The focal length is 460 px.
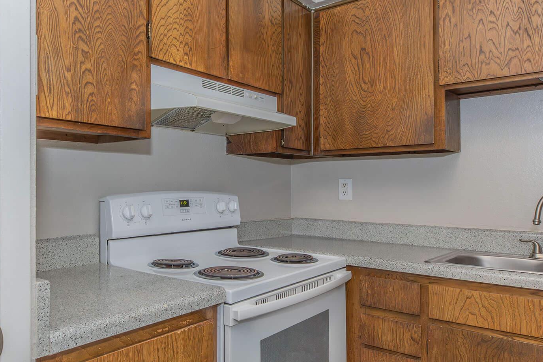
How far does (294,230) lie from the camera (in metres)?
2.77

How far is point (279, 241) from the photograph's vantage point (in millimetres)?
2464

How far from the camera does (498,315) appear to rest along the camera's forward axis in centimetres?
166

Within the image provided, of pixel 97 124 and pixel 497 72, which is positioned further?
pixel 497 72

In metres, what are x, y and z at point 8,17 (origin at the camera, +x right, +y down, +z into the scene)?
(-0.50, -0.31, 0.84)

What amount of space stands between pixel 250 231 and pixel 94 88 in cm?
126

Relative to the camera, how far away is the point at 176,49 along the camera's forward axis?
167cm

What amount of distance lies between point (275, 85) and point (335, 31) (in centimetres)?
48

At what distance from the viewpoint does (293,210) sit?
2.81 meters

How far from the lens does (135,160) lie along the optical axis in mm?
1867

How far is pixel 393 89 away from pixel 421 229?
2.31 feet

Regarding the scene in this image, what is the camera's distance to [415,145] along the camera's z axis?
2123 millimetres

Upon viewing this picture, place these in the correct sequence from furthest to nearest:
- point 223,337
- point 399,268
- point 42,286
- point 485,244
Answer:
point 485,244, point 399,268, point 223,337, point 42,286

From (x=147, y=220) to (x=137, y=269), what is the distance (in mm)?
213

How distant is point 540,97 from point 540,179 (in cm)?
36

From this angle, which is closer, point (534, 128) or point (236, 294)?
point (236, 294)

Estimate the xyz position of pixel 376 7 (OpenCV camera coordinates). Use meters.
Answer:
(0.49, -0.82, 2.24)

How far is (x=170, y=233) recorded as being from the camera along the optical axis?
6.11 ft

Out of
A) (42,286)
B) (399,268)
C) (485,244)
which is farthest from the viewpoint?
(485,244)

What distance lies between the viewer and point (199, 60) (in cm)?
177

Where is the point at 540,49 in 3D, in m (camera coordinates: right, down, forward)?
(1.02, -0.50, 1.86)

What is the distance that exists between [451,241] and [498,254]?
207 mm

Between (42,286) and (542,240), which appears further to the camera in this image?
(542,240)
